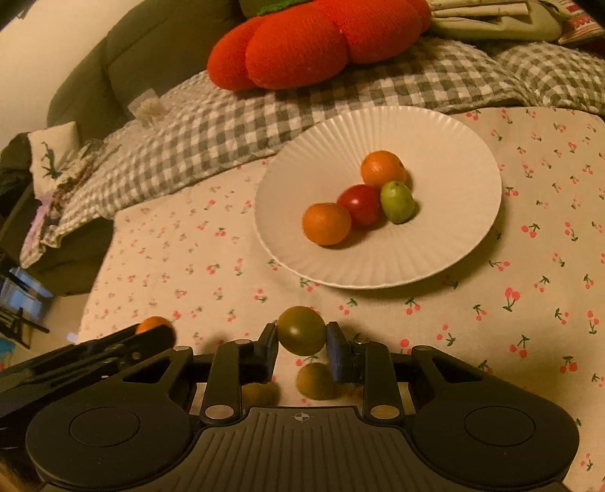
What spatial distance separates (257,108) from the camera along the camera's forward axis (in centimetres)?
34.6

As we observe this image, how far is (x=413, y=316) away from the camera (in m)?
0.186

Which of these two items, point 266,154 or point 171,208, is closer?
point 266,154

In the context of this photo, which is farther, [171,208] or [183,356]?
[171,208]

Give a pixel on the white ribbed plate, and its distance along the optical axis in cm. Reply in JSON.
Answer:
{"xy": [446, 151], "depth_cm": 22.2}

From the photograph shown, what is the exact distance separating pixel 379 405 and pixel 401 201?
0.176 meters

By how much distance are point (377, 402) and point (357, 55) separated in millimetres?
354

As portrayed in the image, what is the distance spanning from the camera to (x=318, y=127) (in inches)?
11.24

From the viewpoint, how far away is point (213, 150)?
1.202 feet

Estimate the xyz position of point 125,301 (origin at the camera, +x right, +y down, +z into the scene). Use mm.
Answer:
(-240, 54, 323)

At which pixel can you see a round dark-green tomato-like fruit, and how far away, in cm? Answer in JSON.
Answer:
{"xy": [301, 330], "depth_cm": 13.2}

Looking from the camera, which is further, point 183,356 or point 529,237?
point 529,237

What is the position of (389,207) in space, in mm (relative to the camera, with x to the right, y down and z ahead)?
(67, -42, 211)

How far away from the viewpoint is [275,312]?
0.231 m

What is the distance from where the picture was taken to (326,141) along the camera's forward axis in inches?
11.13

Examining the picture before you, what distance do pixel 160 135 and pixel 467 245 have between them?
1.587 feet

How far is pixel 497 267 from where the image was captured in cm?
17.7

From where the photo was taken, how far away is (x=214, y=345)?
0.237 meters

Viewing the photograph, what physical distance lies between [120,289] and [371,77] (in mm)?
447
